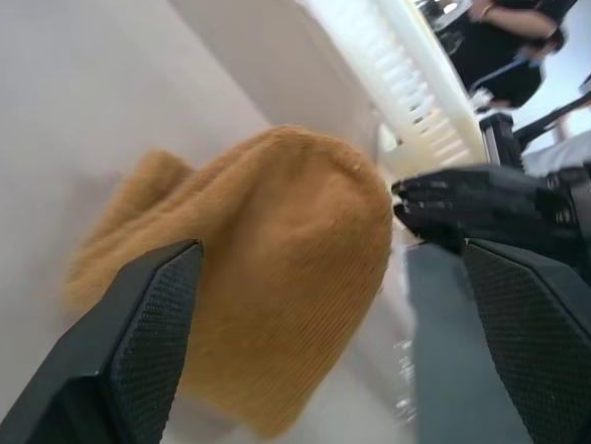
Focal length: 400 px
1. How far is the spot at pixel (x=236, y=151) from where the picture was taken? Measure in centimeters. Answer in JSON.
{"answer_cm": 12.9}
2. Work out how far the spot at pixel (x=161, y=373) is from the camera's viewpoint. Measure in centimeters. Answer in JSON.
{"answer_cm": 7.3}
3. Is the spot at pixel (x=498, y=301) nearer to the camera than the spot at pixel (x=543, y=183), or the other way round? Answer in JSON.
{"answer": "spot at pixel (x=498, y=301)"}
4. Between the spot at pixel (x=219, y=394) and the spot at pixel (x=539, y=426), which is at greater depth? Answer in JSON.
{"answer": "spot at pixel (x=219, y=394)"}
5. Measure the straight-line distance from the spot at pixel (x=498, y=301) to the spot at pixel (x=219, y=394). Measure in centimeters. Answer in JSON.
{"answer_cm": 8.3}
